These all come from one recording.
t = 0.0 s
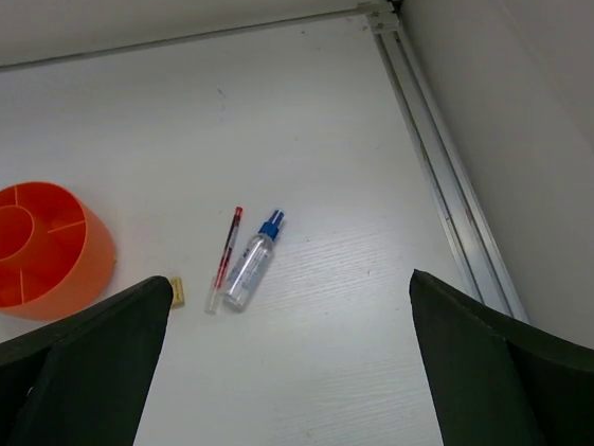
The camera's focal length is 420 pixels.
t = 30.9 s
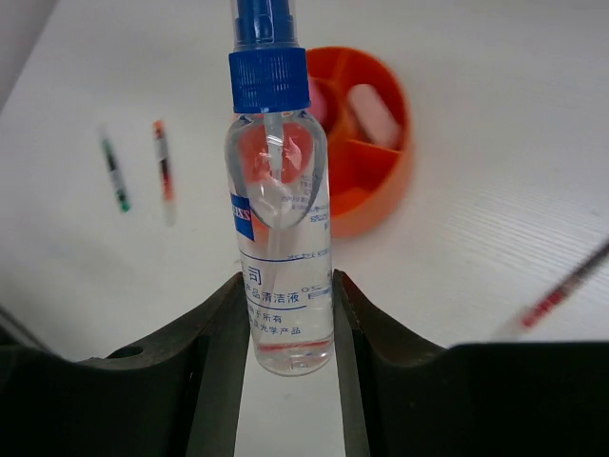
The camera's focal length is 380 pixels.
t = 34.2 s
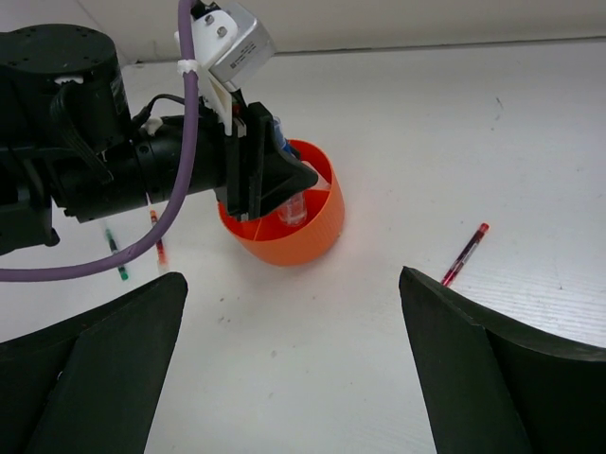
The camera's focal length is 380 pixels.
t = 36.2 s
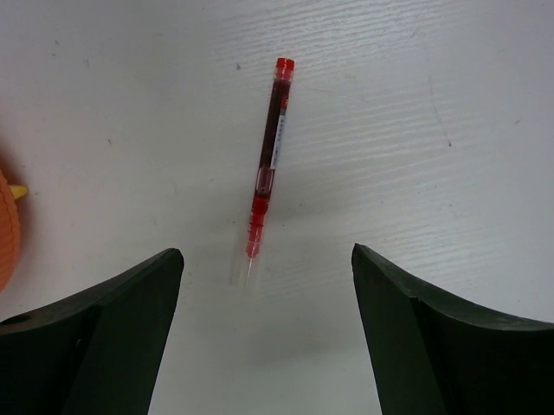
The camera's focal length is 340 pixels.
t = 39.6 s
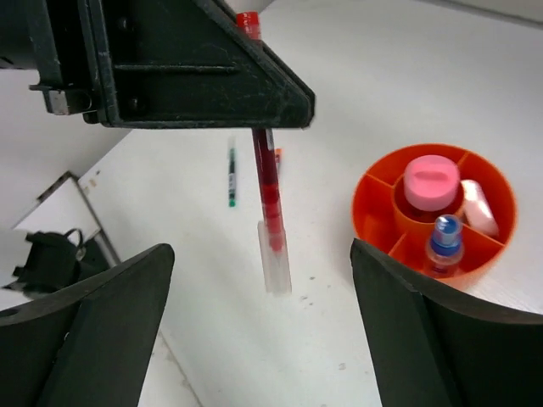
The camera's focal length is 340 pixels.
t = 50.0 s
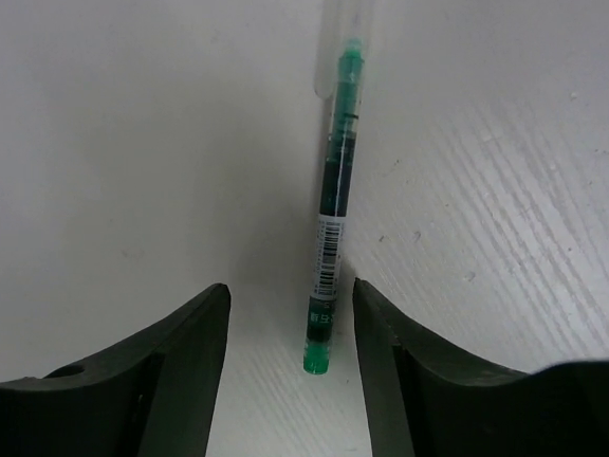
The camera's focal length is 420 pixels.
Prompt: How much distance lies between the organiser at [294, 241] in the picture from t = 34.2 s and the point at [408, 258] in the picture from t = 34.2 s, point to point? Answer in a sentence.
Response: Measured in 3D, the distance from the organiser at [294, 241] in the picture from t = 34.2 s to the point at [408, 258] in the picture from t = 34.2 s is 14.4 cm.

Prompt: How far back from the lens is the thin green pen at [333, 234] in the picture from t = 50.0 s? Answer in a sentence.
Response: The z-distance from the camera to the thin green pen at [333, 234] in the picture from t = 50.0 s is 14.3 cm.

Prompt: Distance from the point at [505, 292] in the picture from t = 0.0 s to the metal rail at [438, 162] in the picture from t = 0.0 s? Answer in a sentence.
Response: The estimated distance from the point at [505, 292] in the picture from t = 0.0 s to the metal rail at [438, 162] in the picture from t = 0.0 s is 19.9 cm.

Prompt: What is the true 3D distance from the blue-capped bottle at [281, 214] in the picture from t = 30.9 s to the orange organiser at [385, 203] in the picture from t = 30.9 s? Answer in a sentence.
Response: The blue-capped bottle at [281, 214] in the picture from t = 30.9 s and the orange organiser at [385, 203] in the picture from t = 30.9 s are 19.1 cm apart.

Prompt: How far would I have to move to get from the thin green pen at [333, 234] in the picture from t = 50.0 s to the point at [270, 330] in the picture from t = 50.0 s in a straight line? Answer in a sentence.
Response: The direct distance between the thin green pen at [333, 234] in the picture from t = 50.0 s and the point at [270, 330] in the picture from t = 50.0 s works out to 4.6 cm.

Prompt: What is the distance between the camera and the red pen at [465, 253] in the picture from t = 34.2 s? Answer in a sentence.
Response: The red pen at [465, 253] in the picture from t = 34.2 s has a depth from the camera of 43.3 cm.

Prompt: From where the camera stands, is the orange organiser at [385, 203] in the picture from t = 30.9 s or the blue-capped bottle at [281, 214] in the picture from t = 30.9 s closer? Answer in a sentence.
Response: Weighing the orange organiser at [385, 203] in the picture from t = 30.9 s against the blue-capped bottle at [281, 214] in the picture from t = 30.9 s for camera distance, the nearer is the blue-capped bottle.

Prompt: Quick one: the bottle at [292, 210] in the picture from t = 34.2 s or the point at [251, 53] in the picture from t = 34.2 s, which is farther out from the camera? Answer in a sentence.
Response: Of the point at [251, 53] in the picture from t = 34.2 s and the bottle at [292, 210] in the picture from t = 34.2 s, the one with the larger depth is the bottle at [292, 210] in the picture from t = 34.2 s.

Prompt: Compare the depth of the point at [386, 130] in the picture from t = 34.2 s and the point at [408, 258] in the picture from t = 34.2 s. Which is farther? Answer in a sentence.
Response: Of the point at [386, 130] in the picture from t = 34.2 s and the point at [408, 258] in the picture from t = 34.2 s, the one with the larger depth is the point at [386, 130] in the picture from t = 34.2 s.

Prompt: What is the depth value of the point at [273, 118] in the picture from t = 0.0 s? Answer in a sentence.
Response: The distance between the lens and the point at [273, 118] in the picture from t = 0.0 s is 62.4 cm.

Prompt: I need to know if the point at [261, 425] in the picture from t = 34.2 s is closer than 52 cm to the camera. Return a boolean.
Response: True

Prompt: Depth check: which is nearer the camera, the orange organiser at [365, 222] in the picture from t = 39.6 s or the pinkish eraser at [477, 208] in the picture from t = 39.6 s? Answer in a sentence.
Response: In the depth comparison of the orange organiser at [365, 222] in the picture from t = 39.6 s and the pinkish eraser at [477, 208] in the picture from t = 39.6 s, the closer one is the pinkish eraser.

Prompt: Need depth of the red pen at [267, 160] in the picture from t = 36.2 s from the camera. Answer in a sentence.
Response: The camera depth at the red pen at [267, 160] in the picture from t = 36.2 s is 19.3 cm.

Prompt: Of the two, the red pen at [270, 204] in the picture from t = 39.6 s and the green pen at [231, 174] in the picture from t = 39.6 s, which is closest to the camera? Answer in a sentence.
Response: Of the red pen at [270, 204] in the picture from t = 39.6 s and the green pen at [231, 174] in the picture from t = 39.6 s, the shallower in depth is the red pen.

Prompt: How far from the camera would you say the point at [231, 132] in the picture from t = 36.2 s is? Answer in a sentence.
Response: From where the picture was taken, the point at [231, 132] in the picture from t = 36.2 s is about 19.4 cm away.

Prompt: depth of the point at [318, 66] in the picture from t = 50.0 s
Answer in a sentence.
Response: The z-distance from the camera to the point at [318, 66] in the picture from t = 50.0 s is 14.2 cm.

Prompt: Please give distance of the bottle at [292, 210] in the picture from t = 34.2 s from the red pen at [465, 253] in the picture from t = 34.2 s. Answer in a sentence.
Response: Taking depth into account, the bottle at [292, 210] in the picture from t = 34.2 s and the red pen at [465, 253] in the picture from t = 34.2 s are 20.9 cm apart.

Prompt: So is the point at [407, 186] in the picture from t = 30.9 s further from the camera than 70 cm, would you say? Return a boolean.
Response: False

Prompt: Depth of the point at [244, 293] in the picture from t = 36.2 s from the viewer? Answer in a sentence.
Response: The distance between the lens and the point at [244, 293] in the picture from t = 36.2 s is 22.0 cm.

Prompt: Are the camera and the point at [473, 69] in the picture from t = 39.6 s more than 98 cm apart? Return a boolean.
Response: False

